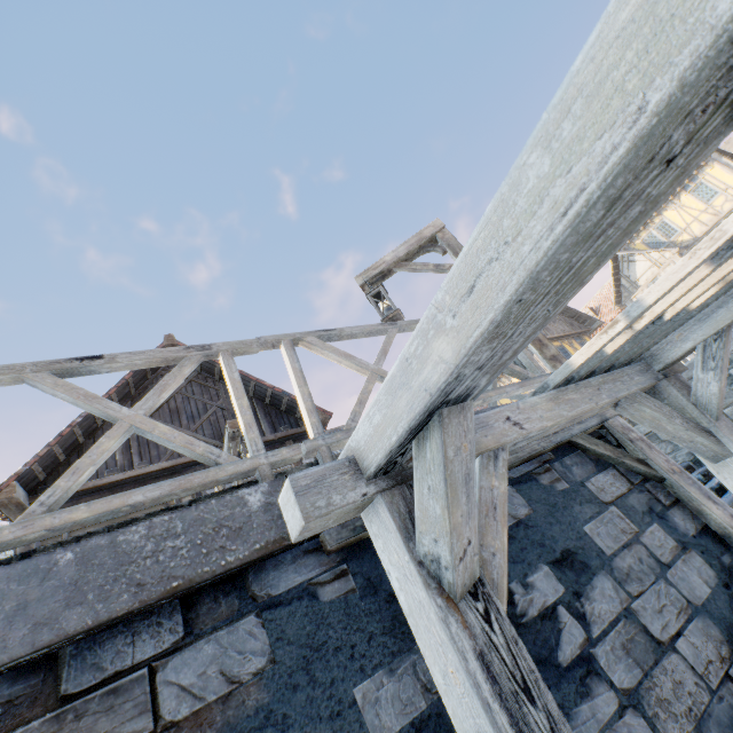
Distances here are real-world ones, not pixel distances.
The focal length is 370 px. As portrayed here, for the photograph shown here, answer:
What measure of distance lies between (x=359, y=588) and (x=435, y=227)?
4.70m

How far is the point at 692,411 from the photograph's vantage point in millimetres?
2797

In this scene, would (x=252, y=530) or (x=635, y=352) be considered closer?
(x=252, y=530)

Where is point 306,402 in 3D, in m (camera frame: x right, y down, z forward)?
(-0.43, 0.26, 2.65)

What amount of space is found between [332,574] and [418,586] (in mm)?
897

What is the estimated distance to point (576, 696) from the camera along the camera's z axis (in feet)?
6.32

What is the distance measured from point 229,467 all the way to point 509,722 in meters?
1.70

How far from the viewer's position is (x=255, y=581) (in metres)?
1.97

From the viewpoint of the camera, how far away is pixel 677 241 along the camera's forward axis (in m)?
22.7

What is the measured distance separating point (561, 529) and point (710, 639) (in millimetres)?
1001

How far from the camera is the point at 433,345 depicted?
3.44 ft

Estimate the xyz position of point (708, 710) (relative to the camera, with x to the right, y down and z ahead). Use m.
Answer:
(1.89, 1.90, 2.03)

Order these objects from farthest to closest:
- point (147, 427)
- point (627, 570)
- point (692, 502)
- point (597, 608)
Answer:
point (692, 502), point (627, 570), point (597, 608), point (147, 427)

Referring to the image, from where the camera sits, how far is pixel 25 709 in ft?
4.73

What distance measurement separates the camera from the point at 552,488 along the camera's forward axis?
9.77 ft

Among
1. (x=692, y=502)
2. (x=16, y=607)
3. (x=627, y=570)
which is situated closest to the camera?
(x=16, y=607)

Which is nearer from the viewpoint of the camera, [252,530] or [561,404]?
[252,530]

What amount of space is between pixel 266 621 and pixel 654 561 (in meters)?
2.75

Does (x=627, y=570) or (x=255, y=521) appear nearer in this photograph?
(x=255, y=521)

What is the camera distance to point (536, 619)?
7.13ft

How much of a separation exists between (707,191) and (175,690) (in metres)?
30.7

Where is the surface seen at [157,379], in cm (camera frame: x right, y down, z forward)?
(-496, 31, 870)

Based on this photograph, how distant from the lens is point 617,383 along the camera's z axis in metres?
2.65
